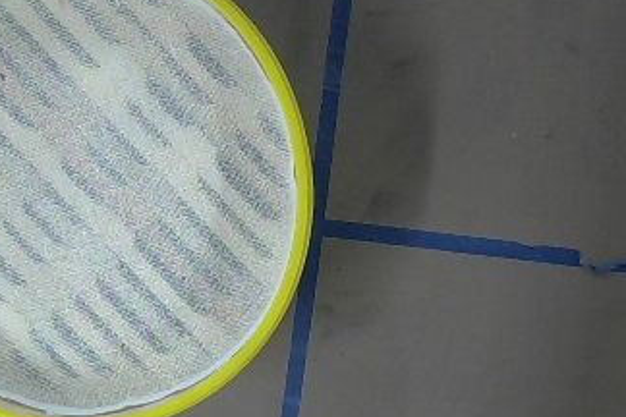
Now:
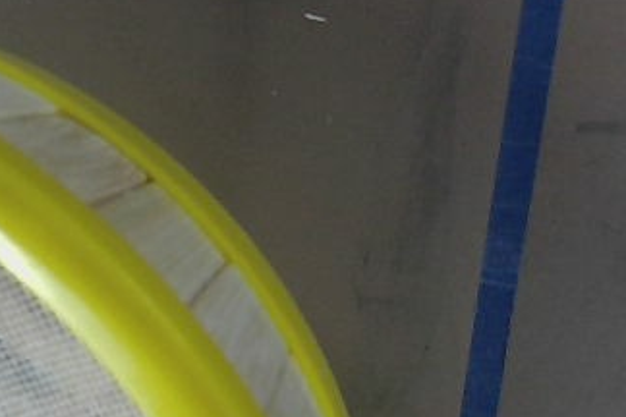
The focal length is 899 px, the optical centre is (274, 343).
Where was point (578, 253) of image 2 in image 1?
[369, 75]
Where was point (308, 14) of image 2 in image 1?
out of view
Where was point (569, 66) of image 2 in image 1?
out of view
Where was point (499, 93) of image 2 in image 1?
out of view
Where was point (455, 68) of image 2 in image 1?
out of view
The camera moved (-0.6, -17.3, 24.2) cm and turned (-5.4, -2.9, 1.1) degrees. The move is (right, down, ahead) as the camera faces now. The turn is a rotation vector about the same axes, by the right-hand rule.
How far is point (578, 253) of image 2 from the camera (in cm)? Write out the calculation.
Match in image 1: (369, 75)
Lens distortion: small
With the camera's turn undone = (369, 75) rotated by (5.4, 2.9, -1.1) degrees = (413, -25)
Parallax in y = -25 - 253 = -278 px
Pixels from centre = -25 - 343 = -368 px
Depth = (focal length * move down - pixels from centre * move ahead) / parallax = (899 * (-17.3) - (-368) * 24.2) / (-278) = (-15552.7 - (-8905.6)) / (-278) = -6647.1 / (-278) = 23.9 cm
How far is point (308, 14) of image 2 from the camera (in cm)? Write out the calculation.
Match in image 1: out of view, so can't triangulate
Depth by eye ~ 22.8 cm
